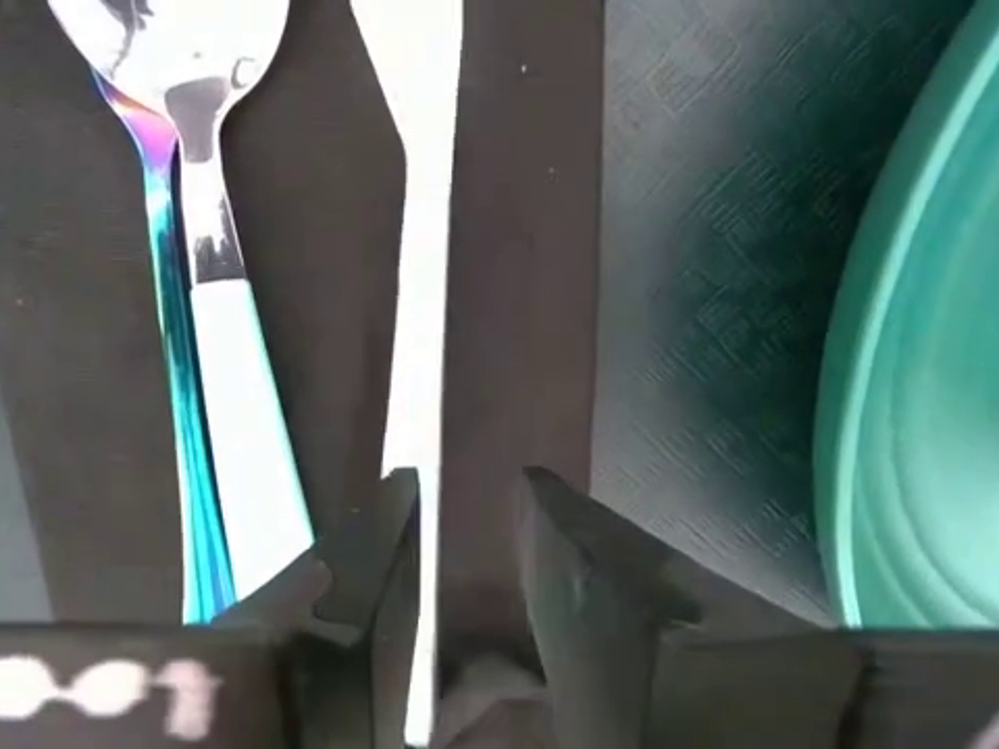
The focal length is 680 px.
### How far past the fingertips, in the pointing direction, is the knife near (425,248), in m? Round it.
Looks like 0.04 metres.

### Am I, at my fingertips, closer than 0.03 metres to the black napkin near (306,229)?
No

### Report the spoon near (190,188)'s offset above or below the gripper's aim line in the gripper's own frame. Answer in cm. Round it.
For the arm to point straight at the spoon near (190,188), its up/down shift in the gripper's frame is 5 centimetres up.

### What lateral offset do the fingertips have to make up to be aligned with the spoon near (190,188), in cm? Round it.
5 centimetres to the left, roughly.

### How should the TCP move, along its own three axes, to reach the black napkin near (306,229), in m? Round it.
Move 0.03 metres to the left, 0.04 metres up and 0.04 metres forward.

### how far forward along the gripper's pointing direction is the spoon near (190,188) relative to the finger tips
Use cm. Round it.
3 centimetres forward.

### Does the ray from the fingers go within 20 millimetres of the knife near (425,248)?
No

